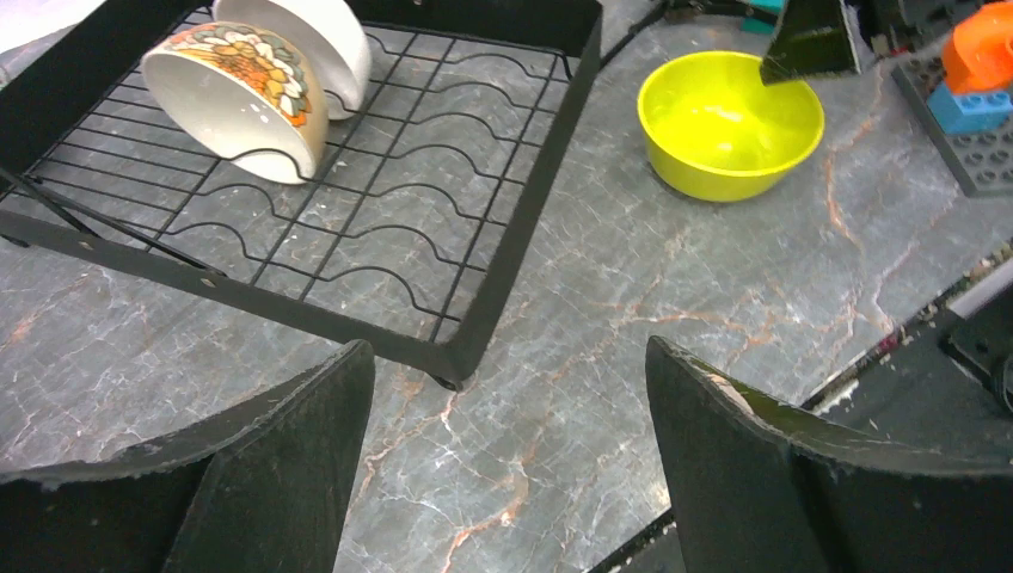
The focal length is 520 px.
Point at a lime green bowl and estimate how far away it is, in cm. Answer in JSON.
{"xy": [732, 130], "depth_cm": 36.7}
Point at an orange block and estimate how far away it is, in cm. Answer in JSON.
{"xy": [980, 44], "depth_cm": 34.6}
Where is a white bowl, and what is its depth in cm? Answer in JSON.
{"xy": [195, 68], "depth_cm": 31.7}
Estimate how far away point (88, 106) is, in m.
0.43
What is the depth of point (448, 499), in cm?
27.5
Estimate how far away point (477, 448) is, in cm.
28.7
